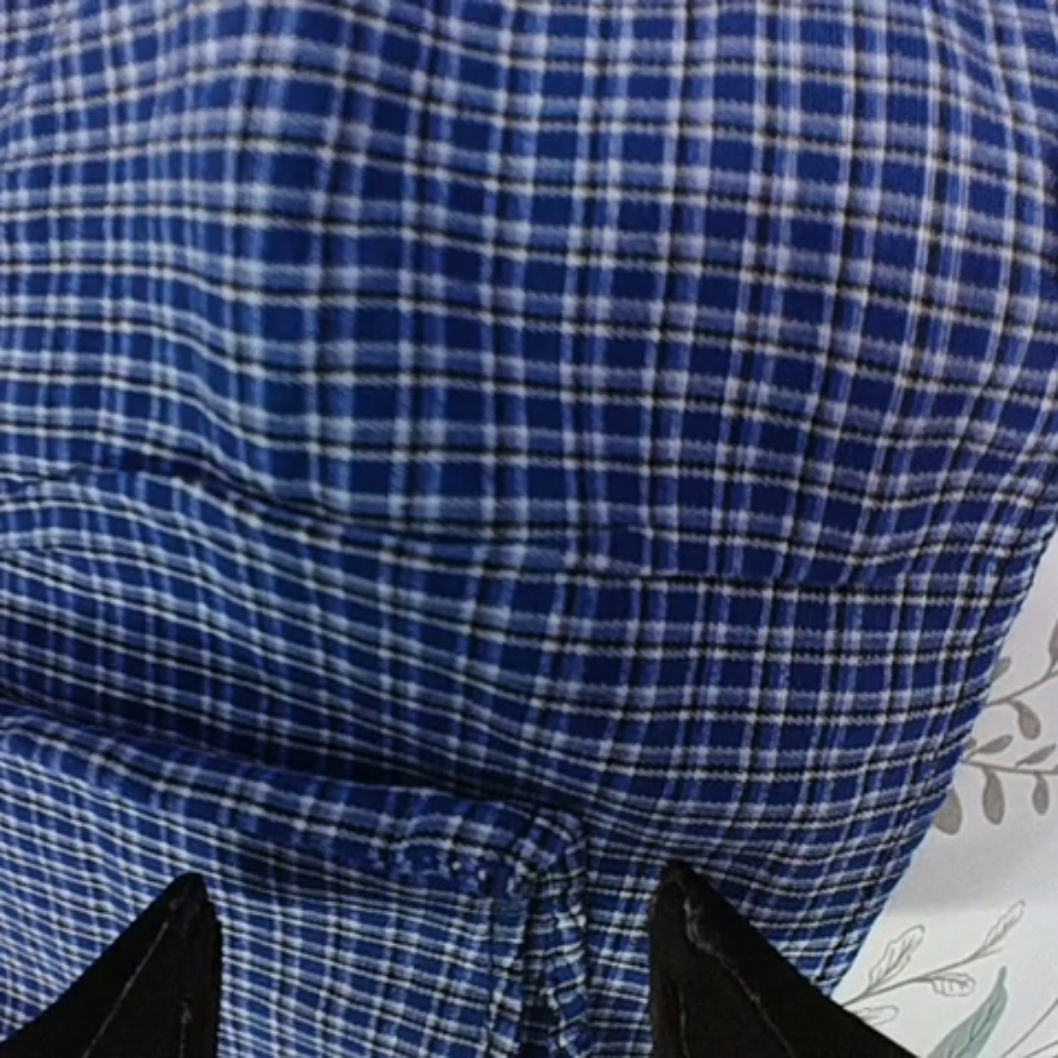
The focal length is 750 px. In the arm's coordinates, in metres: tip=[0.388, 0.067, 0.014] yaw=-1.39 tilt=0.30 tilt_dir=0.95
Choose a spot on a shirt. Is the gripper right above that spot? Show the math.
Shirt: at (375, 331)
Spot straight below the gripper: (433, 909)
Error right in the picture ≈ -0.003 m
Error up in the picture ≈ 0.075 m
Picture right, in the arm's axes = (cos(yaw), sin(yaw)) = (cos(-1.39), sin(-1.39)) = (0.180, -0.984)
Picture up, in the arm's axes = (-sin(yaw), cos(yaw)) = (0.984, 0.180)
Move = error right * picture right + error up * picture up = -0.003 * (0.180, -0.984) + 0.075 * (0.984, 0.180) = (0.073, 0.016) m
New position = tip + move = (0.388, 0.067) + (0.073, 0.016) = (0.461, 0.083) m
Length of the move = sqrt(0.073^2 + 0.016^2) = 0.075 m
Lined up (within 0.02 m)? 0.075 >= 0.02, so no
